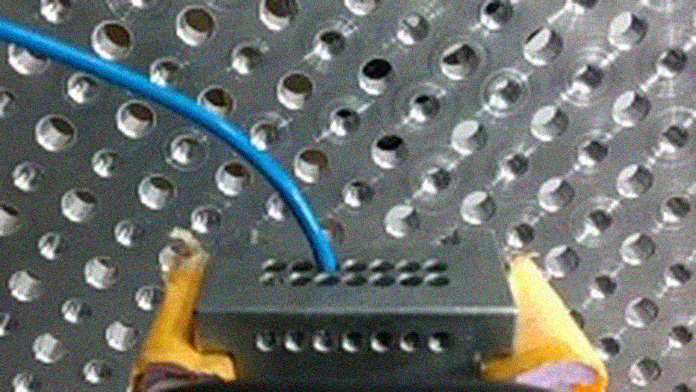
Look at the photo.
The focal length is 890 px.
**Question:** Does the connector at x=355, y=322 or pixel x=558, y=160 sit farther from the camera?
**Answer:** pixel x=558, y=160

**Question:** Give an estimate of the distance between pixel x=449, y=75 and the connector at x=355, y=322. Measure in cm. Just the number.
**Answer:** 11

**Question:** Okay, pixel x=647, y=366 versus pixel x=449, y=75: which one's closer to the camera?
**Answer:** pixel x=449, y=75

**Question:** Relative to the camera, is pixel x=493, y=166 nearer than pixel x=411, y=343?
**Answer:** No.

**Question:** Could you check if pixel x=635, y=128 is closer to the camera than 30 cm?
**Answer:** Yes.

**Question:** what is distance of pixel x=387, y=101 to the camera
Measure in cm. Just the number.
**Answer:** 22

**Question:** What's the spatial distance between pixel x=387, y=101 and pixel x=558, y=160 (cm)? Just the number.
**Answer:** 5

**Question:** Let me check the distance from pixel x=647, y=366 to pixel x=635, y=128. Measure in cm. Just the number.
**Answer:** 8

